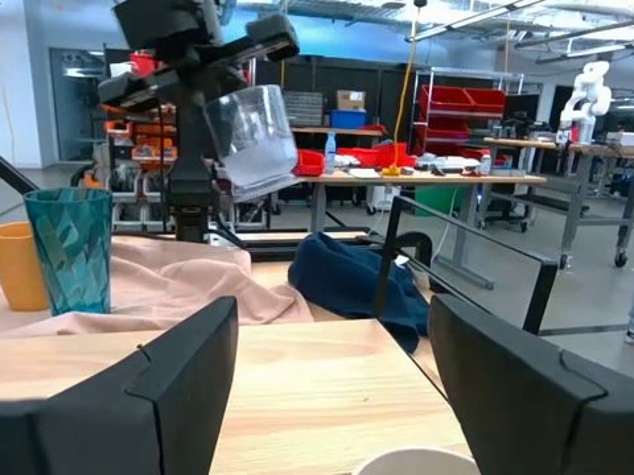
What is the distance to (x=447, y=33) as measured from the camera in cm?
494.0

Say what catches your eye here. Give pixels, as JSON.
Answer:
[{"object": "clear glass", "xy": [252, 132]}]

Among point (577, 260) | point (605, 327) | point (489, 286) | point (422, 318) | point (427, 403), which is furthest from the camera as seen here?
point (577, 260)

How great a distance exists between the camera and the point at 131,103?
390 millimetres

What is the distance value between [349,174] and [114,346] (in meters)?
2.114

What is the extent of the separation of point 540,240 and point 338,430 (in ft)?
13.182

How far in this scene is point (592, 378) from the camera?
0.066 meters

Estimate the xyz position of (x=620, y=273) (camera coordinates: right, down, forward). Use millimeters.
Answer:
(2221, 268, 3262)

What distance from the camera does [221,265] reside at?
583 mm

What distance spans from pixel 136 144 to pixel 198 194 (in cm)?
175.9

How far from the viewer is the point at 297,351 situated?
0.389 m

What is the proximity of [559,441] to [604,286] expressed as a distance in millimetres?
3478

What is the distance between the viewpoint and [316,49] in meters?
4.730

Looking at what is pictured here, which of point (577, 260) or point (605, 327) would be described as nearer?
point (605, 327)

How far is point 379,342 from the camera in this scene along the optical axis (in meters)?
0.415

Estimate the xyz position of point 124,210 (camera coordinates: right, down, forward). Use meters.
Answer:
(-1.011, -0.142, 2.186)

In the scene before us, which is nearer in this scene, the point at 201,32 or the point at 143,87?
the point at 201,32

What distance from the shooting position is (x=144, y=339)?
385mm
